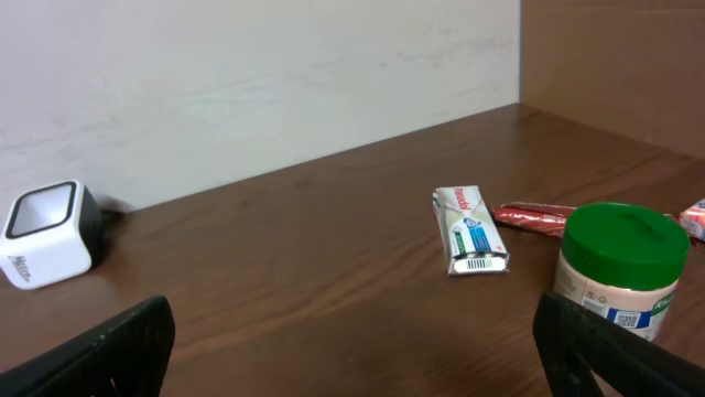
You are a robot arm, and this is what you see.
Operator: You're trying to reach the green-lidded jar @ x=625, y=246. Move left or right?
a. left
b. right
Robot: b. right
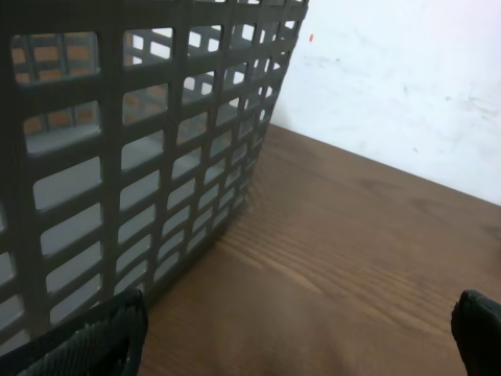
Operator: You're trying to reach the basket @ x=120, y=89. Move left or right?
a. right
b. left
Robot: b. left
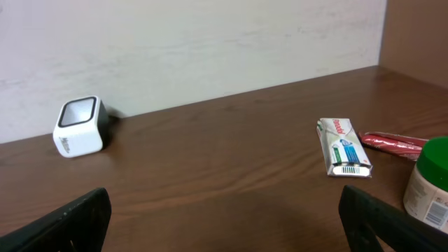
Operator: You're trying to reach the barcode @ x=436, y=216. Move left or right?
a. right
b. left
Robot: a. right
